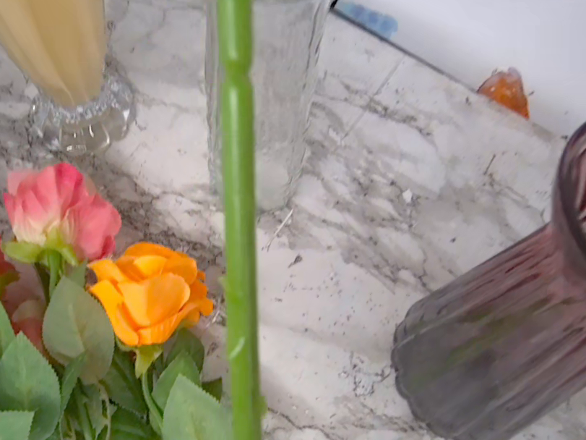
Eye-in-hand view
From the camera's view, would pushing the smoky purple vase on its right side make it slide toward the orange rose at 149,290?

Yes

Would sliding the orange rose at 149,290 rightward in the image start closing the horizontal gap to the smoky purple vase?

Yes

